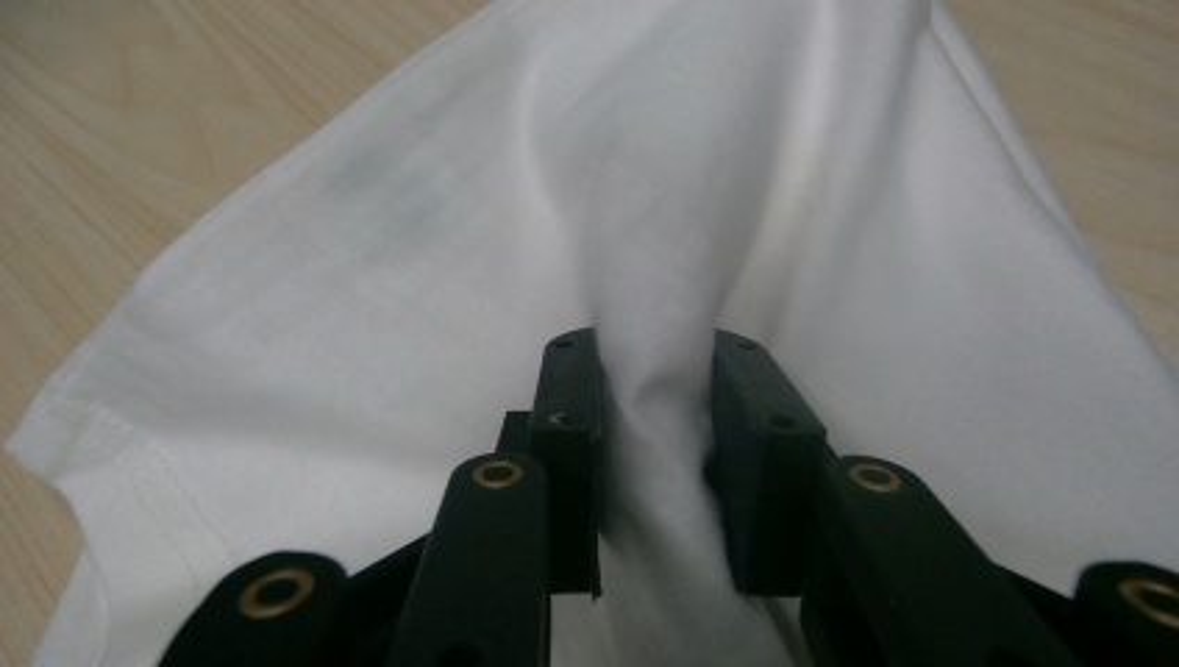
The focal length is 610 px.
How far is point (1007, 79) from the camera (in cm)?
13.9
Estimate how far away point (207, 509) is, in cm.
9.3
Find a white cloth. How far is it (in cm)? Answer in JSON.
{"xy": [652, 170], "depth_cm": 10.1}
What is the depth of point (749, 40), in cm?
11.2
